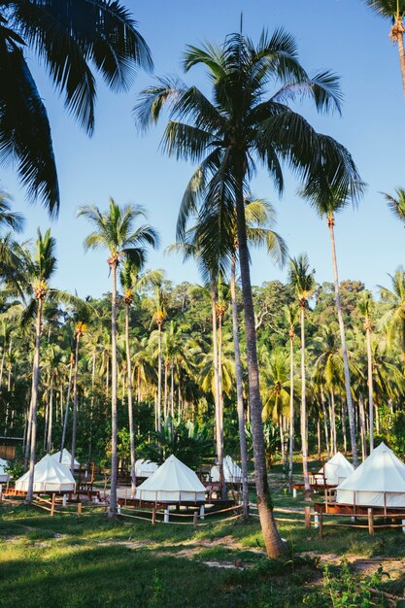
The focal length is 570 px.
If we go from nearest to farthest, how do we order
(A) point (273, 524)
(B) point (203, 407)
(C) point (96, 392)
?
1. (A) point (273, 524)
2. (C) point (96, 392)
3. (B) point (203, 407)

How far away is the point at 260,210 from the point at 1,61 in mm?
17375

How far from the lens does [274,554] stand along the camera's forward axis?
12.8 meters

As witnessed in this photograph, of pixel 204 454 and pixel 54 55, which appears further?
pixel 204 454

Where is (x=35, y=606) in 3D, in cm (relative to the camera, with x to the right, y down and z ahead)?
(-307, 556, 1039)

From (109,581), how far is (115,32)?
36.3ft

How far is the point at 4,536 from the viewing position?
64.8 ft

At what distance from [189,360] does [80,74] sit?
2230 inches

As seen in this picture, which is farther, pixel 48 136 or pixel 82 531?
pixel 82 531

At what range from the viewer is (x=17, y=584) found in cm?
1207

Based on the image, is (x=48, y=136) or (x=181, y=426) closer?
(x=48, y=136)

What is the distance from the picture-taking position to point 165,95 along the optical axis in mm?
15133

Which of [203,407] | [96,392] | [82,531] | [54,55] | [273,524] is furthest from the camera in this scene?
[203,407]

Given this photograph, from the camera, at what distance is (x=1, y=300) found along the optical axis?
135 ft

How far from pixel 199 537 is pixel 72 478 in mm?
17048

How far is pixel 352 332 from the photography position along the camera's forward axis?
76.6 m

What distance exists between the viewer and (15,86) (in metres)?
9.69

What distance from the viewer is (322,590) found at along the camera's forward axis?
425 inches

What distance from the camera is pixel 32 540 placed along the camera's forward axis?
1880cm

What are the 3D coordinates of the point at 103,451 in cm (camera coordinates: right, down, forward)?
(-933, 1385, 5322)

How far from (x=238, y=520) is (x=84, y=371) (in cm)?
5739

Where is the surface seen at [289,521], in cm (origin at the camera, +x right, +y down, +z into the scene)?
(298, 740, 1928)

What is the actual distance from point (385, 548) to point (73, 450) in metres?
32.6
